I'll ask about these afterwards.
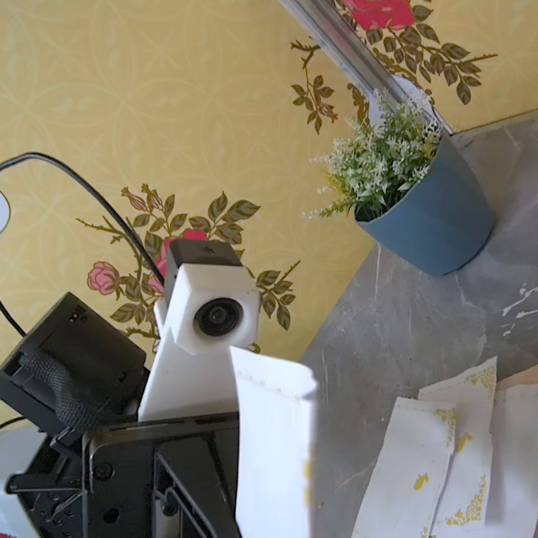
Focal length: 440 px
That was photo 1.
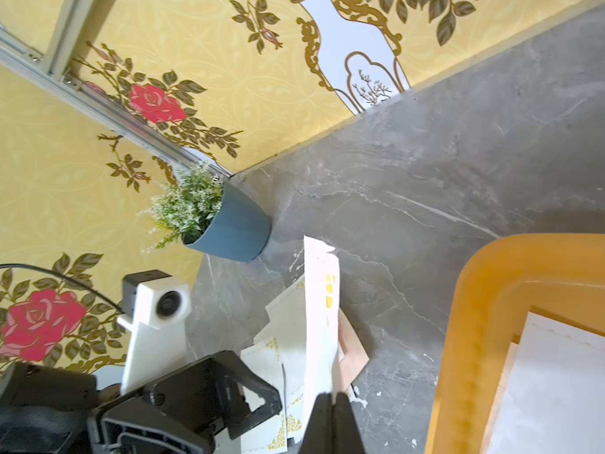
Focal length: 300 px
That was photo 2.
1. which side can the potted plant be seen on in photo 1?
Right.
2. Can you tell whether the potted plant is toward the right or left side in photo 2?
Left.
